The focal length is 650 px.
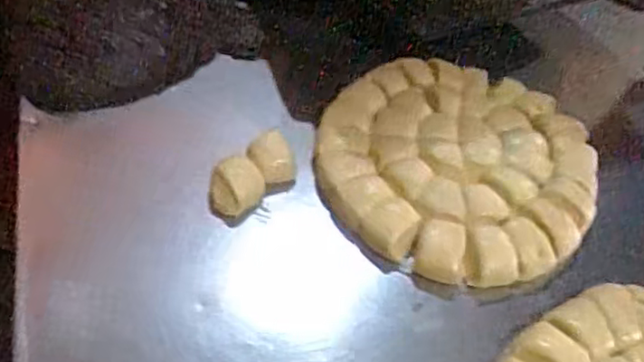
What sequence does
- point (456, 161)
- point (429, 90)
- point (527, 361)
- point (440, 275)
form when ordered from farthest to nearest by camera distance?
point (429, 90) > point (456, 161) > point (440, 275) > point (527, 361)

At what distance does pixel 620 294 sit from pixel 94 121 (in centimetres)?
59.2

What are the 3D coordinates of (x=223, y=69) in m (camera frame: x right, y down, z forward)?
(-0.120, -0.137, 0.795)

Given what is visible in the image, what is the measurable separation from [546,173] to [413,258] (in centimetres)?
19.2

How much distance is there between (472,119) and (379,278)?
0.795 ft

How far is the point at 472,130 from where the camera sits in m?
0.739

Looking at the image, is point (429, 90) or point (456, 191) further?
point (429, 90)

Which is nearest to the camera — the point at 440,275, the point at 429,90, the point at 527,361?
the point at 527,361

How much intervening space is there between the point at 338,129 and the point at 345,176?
6.7 cm

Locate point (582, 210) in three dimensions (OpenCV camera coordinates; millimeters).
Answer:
(275, 31, 685)

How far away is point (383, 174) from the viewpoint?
2.199ft

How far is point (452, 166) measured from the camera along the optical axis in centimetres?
68.4

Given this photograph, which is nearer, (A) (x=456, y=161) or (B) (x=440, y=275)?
(B) (x=440, y=275)

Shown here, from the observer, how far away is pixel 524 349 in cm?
56.1

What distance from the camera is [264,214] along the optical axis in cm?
66.5

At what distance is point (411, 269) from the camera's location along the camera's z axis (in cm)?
63.1

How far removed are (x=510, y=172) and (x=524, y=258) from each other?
10.6 cm

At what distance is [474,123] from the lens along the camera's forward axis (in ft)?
2.472

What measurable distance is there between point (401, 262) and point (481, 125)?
0.709 feet

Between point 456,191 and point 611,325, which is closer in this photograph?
point 611,325

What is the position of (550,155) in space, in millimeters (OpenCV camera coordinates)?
(256, -29, 726)

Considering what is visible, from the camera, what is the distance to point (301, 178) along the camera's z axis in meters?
0.703

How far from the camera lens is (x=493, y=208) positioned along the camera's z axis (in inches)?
25.97
